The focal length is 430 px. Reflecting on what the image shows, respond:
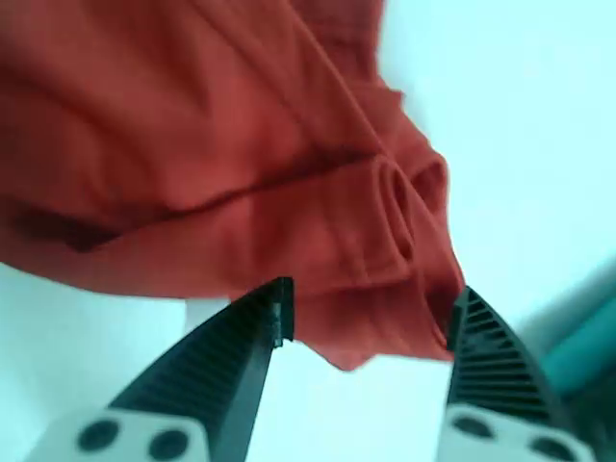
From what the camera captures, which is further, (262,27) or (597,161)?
(597,161)

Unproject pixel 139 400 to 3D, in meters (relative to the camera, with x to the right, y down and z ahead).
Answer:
(-0.034, 0.032, 0.082)

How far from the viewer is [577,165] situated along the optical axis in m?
0.163

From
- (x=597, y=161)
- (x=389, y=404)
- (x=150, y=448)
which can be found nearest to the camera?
(x=150, y=448)

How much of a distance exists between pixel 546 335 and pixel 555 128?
0.093m

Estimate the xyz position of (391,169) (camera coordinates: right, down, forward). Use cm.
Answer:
(2.5, -2.1, 14.8)

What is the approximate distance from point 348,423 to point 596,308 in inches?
4.99

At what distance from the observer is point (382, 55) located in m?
0.150

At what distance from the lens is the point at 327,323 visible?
17.1cm

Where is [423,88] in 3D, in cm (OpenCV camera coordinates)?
(3.8, -5.1, 15.4)

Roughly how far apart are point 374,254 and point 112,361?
0.140 meters

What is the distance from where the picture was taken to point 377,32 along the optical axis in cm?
14.3

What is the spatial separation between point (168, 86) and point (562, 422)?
5.64 inches

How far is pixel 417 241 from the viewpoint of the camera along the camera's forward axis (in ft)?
0.508

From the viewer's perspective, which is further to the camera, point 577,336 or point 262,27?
point 577,336

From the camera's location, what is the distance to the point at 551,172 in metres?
0.165

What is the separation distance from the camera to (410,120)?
15.4 centimetres

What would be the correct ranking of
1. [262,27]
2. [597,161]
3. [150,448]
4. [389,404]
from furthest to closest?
1. [389,404]
2. [597,161]
3. [262,27]
4. [150,448]

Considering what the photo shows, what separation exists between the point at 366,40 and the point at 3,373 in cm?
22.9

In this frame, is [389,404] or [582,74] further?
[389,404]

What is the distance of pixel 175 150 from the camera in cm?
15.5

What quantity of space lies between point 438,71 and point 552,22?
0.039m

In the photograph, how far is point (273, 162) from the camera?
159 millimetres
